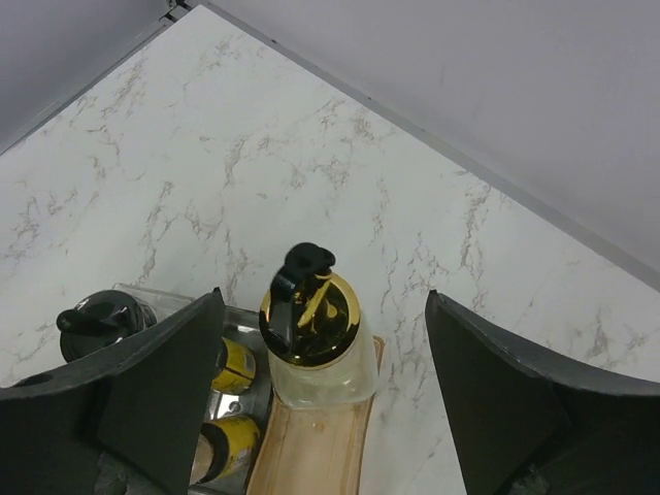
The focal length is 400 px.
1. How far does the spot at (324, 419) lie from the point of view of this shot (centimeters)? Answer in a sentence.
The spot at (324, 419) has a depth from the camera of 36.7 cm.
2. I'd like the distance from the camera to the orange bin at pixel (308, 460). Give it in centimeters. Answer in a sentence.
In camera coordinates, the orange bin at pixel (308, 460) has a depth of 35.5 cm.
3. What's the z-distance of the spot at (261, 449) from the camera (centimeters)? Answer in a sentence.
The depth of the spot at (261, 449) is 35.2 cm.
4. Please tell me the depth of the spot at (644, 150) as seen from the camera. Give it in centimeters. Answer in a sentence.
Relative to the camera, the spot at (644, 150) sits at a depth of 33.2 cm.
